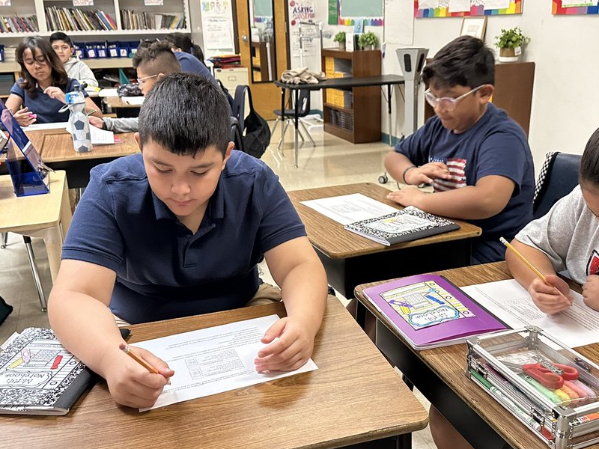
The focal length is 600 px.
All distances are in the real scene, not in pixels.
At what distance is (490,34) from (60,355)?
170 inches

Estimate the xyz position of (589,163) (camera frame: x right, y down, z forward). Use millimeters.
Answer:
(533, -112, 1068)

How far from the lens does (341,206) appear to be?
2024 millimetres

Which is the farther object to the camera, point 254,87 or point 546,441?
point 254,87

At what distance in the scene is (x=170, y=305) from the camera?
1.39m

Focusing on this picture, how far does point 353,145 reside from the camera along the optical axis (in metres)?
6.66

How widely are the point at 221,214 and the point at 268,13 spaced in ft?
23.9

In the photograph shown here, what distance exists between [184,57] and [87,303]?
3.11 m

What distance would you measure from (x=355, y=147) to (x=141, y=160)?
539cm

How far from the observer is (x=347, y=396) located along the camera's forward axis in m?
0.96

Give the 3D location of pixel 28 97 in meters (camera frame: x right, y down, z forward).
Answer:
(-1.78, -0.84, 4.08)

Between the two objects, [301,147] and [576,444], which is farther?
[301,147]

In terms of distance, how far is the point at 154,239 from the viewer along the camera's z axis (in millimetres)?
1277

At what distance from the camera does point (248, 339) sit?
1145 mm

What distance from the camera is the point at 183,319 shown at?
1.23 m

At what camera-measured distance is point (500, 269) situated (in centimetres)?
144

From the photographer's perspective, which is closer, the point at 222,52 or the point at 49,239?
the point at 49,239

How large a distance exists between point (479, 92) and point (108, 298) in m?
1.35

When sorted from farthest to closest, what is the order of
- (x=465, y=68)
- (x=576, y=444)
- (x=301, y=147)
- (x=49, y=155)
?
1. (x=301, y=147)
2. (x=49, y=155)
3. (x=465, y=68)
4. (x=576, y=444)

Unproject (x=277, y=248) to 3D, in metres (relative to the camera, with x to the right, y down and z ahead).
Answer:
(-0.05, 0.05, 1.33)

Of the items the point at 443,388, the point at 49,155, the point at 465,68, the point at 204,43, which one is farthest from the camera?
the point at 204,43

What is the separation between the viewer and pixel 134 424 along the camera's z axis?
917 millimetres

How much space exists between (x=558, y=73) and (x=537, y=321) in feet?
10.8
